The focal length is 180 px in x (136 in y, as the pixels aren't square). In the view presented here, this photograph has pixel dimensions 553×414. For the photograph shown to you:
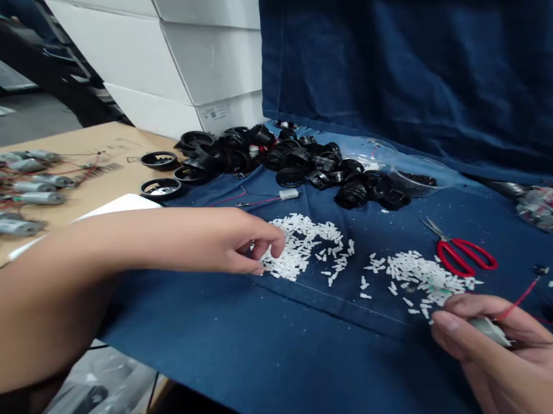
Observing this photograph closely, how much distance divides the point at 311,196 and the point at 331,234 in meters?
0.11

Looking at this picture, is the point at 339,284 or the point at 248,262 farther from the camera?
the point at 339,284

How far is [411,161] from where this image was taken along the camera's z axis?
0.44 metres

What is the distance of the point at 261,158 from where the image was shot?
415mm

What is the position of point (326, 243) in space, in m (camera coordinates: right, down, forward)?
(0.081, 0.079, 0.284)

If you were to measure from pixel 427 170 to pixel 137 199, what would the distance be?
1.988 ft

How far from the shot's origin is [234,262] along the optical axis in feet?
0.62

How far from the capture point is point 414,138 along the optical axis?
14.42 inches

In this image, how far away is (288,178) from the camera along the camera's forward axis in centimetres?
36.8

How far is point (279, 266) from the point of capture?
10.21 inches

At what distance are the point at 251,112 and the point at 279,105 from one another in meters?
0.11

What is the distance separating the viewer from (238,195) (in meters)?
0.36

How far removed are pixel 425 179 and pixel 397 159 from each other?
0.386ft

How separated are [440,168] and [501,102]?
0.21m

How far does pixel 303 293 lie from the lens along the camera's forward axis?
236 millimetres

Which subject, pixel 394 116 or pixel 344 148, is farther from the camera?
pixel 344 148

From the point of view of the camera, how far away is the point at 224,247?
176 millimetres

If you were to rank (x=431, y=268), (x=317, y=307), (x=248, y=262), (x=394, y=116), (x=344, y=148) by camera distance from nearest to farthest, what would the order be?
1. (x=248, y=262)
2. (x=317, y=307)
3. (x=431, y=268)
4. (x=394, y=116)
5. (x=344, y=148)

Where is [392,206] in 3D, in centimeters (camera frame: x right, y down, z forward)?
(23.5, -0.2, 33.6)

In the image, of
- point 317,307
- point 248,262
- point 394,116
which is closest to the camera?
point 248,262

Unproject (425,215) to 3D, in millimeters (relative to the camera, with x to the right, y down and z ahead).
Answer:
(300, 23, 323)

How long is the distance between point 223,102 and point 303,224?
385 millimetres

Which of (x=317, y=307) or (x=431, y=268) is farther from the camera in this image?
(x=431, y=268)
